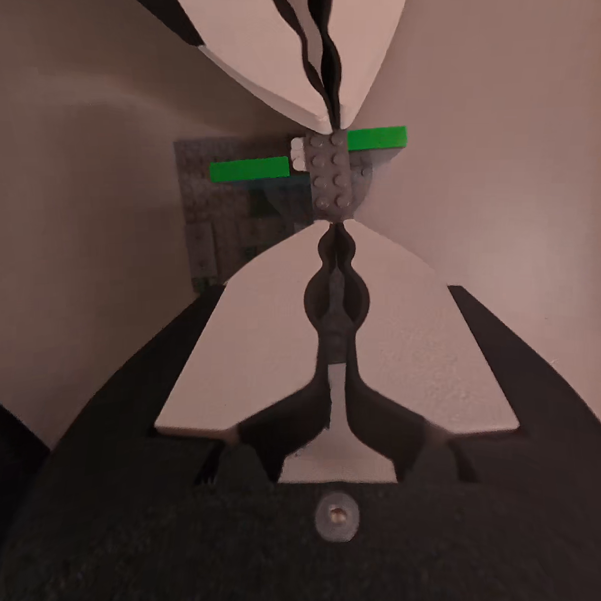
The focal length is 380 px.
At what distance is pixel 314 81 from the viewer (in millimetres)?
110

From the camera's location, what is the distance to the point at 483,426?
0.07 metres

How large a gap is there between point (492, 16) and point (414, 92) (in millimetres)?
60

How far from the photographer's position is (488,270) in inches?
8.76

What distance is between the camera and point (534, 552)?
0.05m

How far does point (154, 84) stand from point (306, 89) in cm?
14.9

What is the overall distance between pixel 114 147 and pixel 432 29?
0.646 ft

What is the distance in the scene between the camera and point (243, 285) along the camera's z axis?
9.8cm

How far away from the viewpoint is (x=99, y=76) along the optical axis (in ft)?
0.71

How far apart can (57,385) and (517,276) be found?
297mm

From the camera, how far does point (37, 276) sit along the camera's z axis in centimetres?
25.2

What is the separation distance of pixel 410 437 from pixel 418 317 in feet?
0.09

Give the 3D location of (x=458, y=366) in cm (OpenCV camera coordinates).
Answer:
(3.2, 1.2, 7.5)

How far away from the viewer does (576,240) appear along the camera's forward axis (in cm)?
21.2

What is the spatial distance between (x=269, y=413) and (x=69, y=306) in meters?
0.23

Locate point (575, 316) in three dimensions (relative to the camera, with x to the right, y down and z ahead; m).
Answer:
(0.172, 0.009, 0.224)

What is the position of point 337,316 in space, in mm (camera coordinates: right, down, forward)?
(25, 8, 237)

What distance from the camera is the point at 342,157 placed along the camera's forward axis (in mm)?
139
